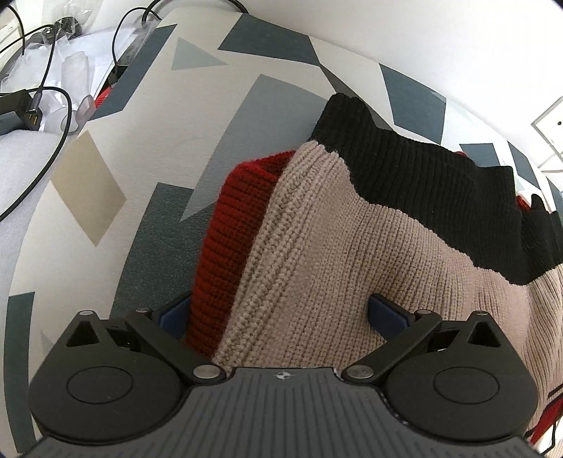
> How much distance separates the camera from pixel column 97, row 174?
about 14.9 cm
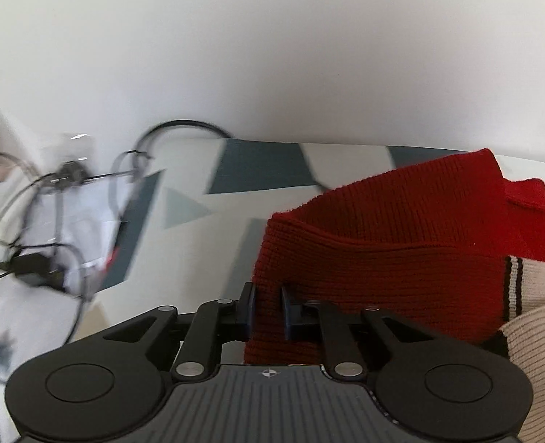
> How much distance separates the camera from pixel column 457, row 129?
about 23.8 cm
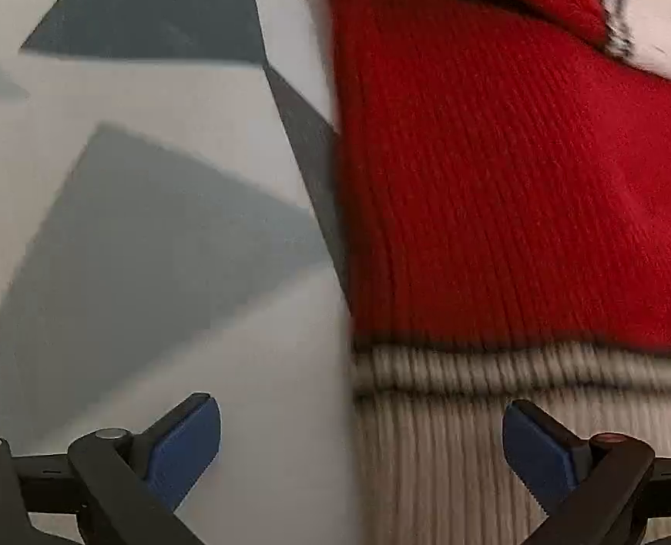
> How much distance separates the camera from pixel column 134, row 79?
about 20.4 cm
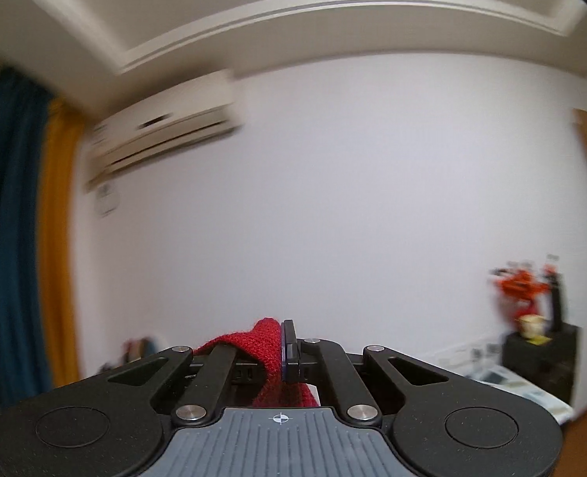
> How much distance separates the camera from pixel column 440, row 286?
about 119.4 cm
